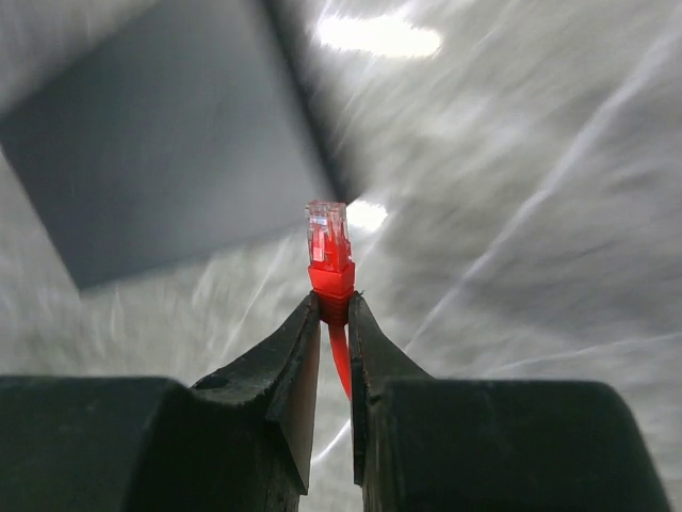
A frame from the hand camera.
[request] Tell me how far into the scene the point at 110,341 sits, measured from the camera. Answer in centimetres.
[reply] 26.9 cm
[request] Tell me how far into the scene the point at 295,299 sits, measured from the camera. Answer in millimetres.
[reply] 207 mm
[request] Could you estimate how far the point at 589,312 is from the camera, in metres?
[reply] 0.162 m
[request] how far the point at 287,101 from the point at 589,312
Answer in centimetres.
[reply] 14.2 cm
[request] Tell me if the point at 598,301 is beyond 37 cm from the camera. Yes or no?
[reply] No
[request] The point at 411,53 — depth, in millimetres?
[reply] 152 mm
